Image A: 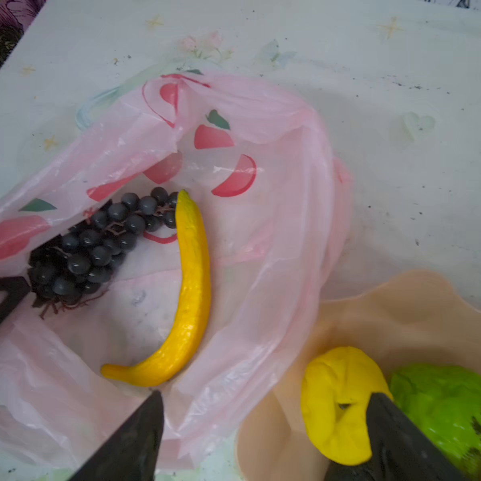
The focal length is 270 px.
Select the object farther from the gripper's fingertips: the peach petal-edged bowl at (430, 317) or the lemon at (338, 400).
peach petal-edged bowl
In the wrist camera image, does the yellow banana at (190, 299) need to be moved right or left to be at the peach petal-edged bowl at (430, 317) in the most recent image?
right
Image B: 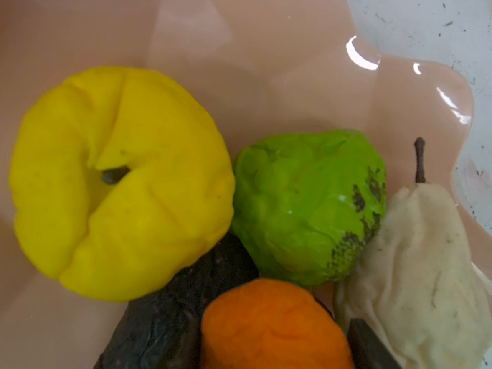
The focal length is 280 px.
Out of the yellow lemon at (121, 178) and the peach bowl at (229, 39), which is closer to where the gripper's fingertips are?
yellow lemon
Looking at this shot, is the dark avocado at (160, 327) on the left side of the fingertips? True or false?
True
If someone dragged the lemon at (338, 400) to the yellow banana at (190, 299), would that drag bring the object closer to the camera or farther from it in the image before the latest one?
farther
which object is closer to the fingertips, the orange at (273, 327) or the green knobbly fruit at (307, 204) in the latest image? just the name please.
orange
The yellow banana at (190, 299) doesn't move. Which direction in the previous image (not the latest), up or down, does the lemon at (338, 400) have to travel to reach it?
up
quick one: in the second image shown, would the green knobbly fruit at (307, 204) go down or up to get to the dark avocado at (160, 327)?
down
